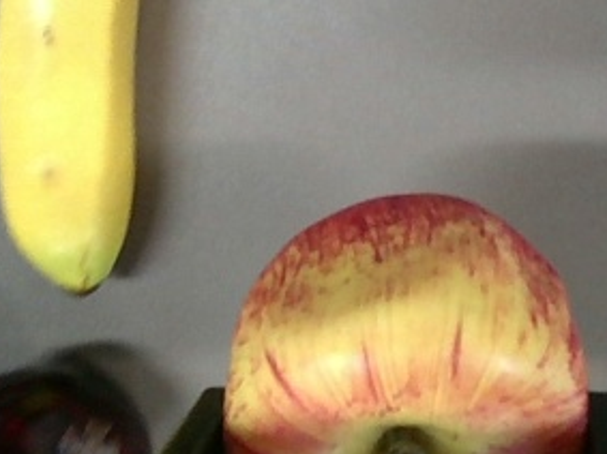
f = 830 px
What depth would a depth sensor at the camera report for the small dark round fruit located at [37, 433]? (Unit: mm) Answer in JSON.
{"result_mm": 261}
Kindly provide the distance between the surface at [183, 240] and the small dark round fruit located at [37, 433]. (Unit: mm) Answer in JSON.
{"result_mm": 69}
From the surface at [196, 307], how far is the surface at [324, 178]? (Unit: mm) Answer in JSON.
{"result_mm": 62}
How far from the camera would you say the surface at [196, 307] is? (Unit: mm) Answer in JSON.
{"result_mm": 291}
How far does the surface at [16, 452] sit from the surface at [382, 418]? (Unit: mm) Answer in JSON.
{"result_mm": 158}
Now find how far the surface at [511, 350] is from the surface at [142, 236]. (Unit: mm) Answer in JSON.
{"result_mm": 178}
